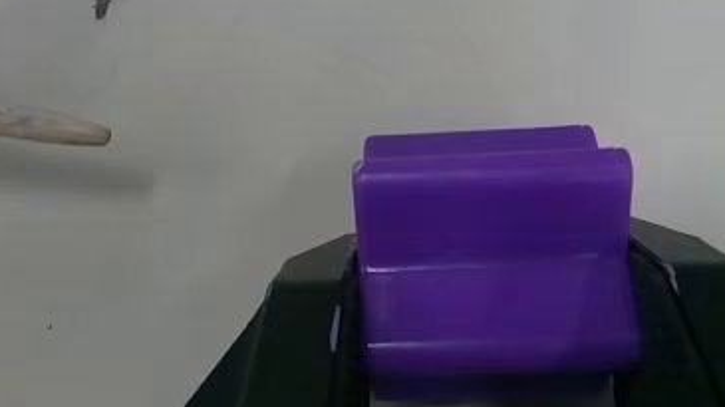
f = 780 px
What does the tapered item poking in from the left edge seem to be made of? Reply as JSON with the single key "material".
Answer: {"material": "wood"}
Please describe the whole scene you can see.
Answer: I'm looking at a plain, pale grey surface that is mostly empty. Glossy purple pieces with dark parts on either side fill the lower right, and they look like part of my gripper. At the left, the end of a light brown stick-like item comes into view, with a bit of something dark at the top edge.
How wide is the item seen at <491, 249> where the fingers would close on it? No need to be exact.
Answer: 3 cm
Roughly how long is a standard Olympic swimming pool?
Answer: About 50 metres
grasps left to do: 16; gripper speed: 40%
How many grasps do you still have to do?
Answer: I have 16 grasps left to do.
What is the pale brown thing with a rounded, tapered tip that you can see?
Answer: It looks like the end of a wooden stick or handle, though the rest of it is out of view.
